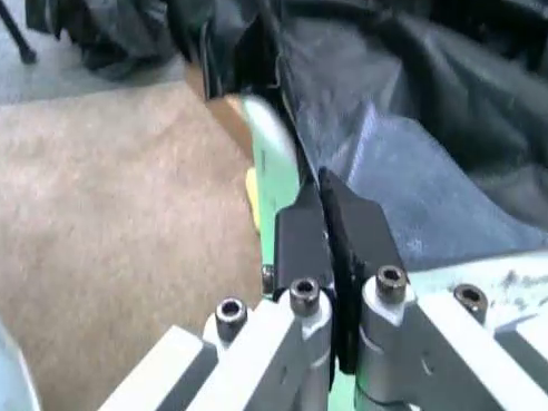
Given point (47, 305) and point (49, 187), the farther one from the lens is point (49, 187).
From the lens, point (68, 28) is about 81.9 cm away.
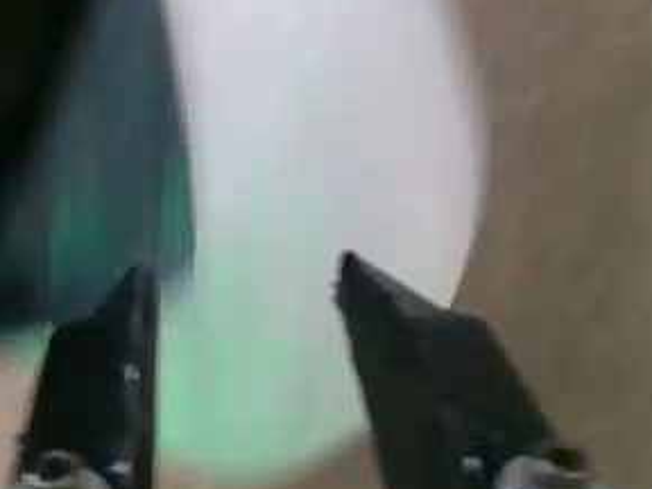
Given point (619, 329) and point (515, 75), the farther one from the lens is point (515, 75).
From the lens, point (544, 279) is about 44.1 cm away.
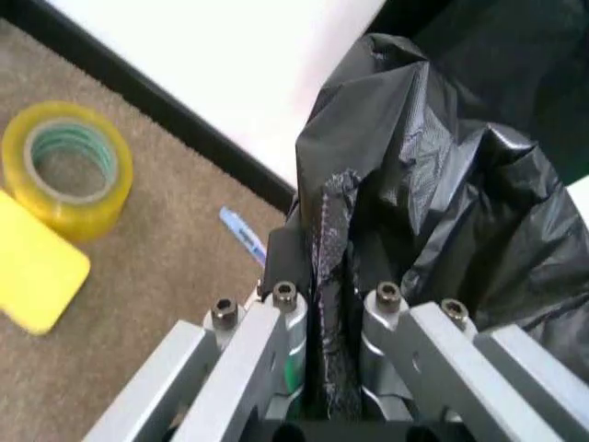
Given the yellow tape roll located at (70, 170) and the garbage bag located at (386, 183), the farther one from the lens is the yellow tape roll.
From the lens, the blue pen located at (242, 238) is about 49.0 cm away.
